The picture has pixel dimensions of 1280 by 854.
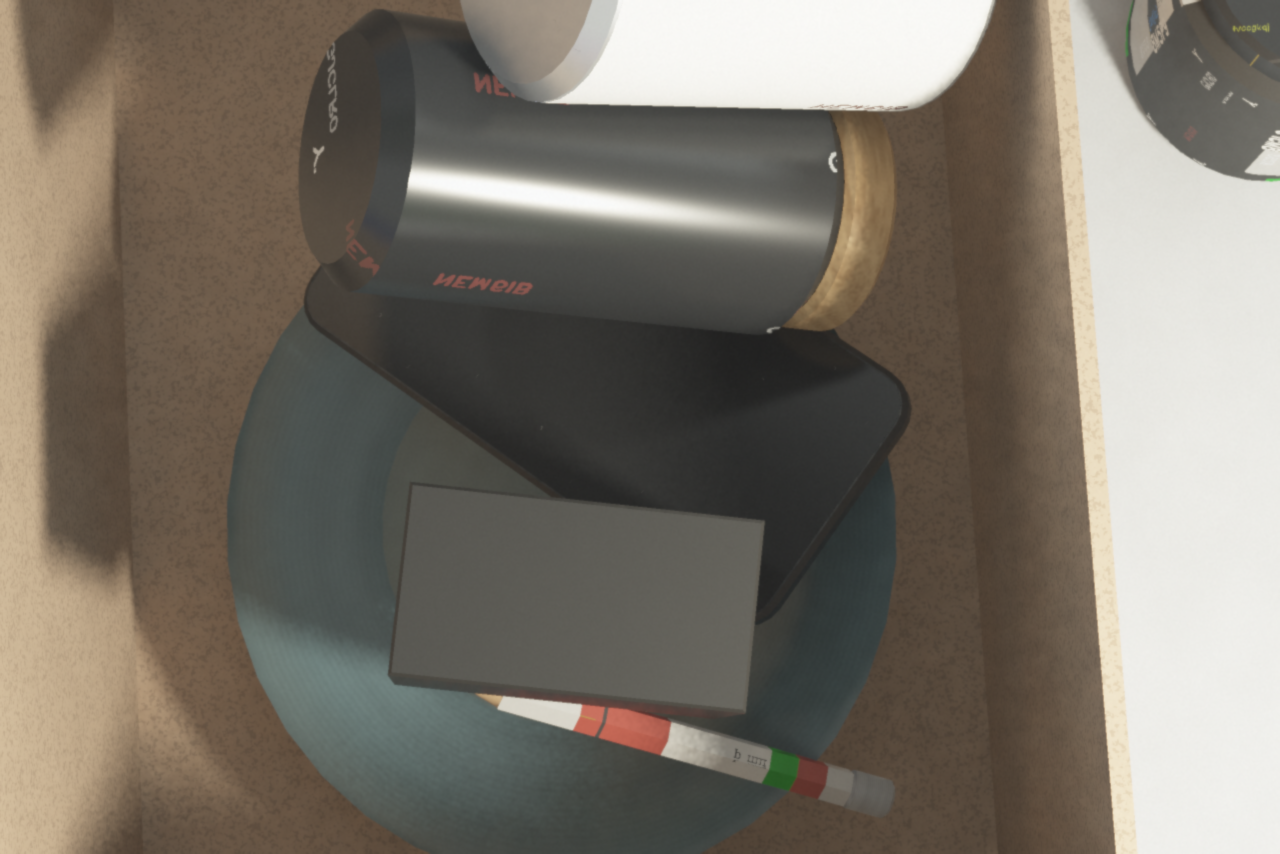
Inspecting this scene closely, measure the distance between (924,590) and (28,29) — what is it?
0.31 meters

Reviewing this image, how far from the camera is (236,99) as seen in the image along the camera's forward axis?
879mm

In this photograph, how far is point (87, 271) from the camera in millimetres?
814

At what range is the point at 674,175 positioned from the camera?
684mm

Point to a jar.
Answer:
(583,193)

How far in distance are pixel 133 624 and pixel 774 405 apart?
22.1 cm

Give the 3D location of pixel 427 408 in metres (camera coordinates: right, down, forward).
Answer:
(-0.057, -0.005, 0.777)

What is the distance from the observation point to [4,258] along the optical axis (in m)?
0.70

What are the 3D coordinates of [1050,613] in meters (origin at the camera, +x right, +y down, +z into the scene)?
(0.101, 0.046, 0.712)

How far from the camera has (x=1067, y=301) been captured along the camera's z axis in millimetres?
657

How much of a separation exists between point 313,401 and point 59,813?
14.5 cm

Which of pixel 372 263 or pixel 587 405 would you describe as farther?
pixel 587 405

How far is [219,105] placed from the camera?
2.883ft

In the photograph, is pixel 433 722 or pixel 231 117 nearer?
pixel 433 722

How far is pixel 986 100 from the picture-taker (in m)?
0.78

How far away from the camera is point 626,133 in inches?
26.75

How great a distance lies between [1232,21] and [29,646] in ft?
1.16

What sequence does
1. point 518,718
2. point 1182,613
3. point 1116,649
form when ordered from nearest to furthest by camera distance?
point 1116,649
point 518,718
point 1182,613
